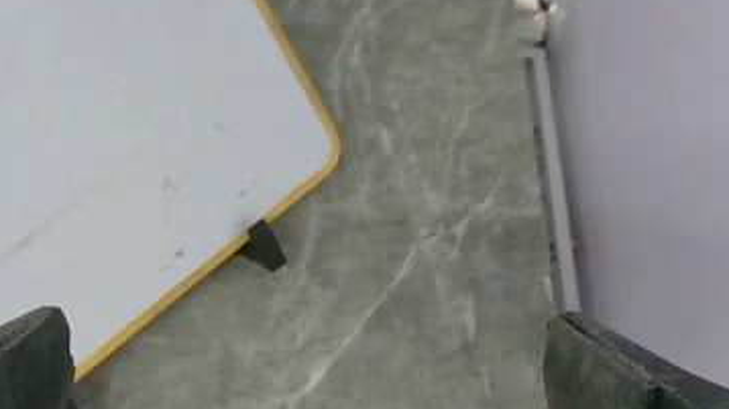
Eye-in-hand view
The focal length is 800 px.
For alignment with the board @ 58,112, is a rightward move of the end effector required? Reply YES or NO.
NO
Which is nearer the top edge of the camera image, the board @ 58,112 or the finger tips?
the board @ 58,112
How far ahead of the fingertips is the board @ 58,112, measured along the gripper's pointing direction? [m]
0.225
